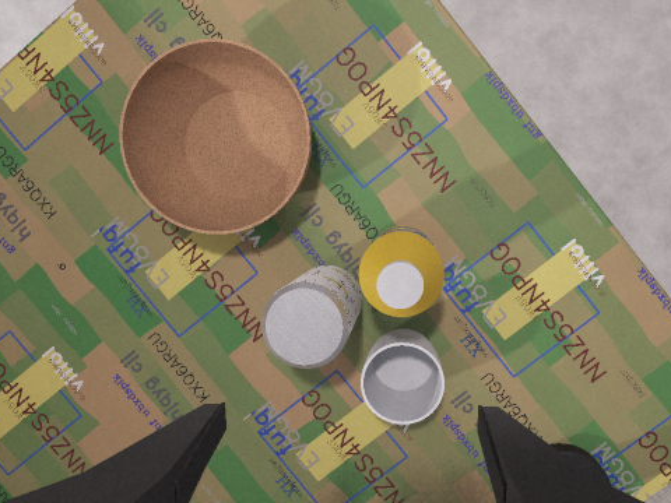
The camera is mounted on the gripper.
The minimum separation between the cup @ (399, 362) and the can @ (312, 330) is 2.6 cm.
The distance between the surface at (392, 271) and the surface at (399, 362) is 20.3 cm.
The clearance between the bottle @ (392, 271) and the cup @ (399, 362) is 3.2 cm.
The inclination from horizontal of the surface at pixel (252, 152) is 0°.
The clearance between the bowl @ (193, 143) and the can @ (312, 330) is 5.4 cm.
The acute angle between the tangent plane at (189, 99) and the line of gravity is 39°.
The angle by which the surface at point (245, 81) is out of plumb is 39°.
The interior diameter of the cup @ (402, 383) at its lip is 6.6 cm.
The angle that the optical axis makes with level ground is 81°.
